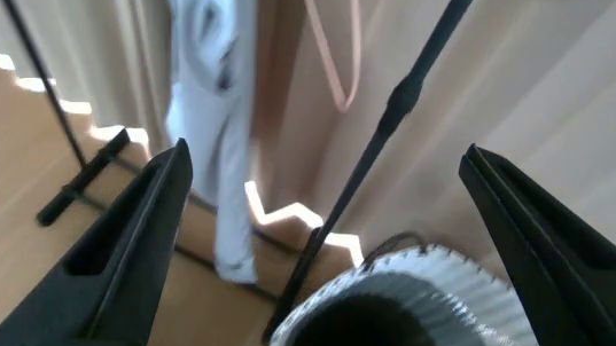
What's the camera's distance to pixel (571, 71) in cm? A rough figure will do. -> 56
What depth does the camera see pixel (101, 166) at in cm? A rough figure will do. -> 119
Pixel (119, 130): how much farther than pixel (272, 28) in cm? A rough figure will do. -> 58
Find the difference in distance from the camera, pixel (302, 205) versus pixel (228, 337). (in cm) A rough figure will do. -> 19
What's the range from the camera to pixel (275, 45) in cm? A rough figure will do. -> 76
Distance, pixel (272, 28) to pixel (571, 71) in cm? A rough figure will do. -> 51
